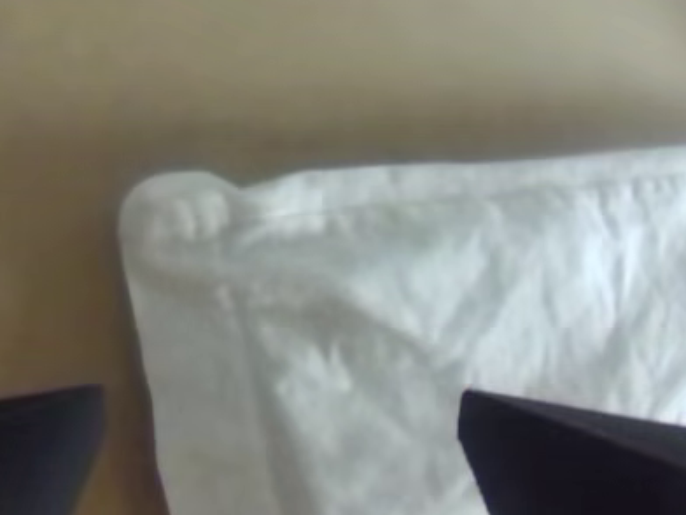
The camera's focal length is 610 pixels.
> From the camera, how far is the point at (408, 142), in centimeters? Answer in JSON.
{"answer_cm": 21.7}
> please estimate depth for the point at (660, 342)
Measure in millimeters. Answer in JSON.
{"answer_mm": 202}
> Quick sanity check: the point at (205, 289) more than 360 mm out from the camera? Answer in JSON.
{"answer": false}
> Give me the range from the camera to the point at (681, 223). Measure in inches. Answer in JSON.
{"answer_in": 8.8}
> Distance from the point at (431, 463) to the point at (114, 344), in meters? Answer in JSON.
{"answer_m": 0.100}
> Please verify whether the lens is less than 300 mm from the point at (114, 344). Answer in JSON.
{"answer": true}
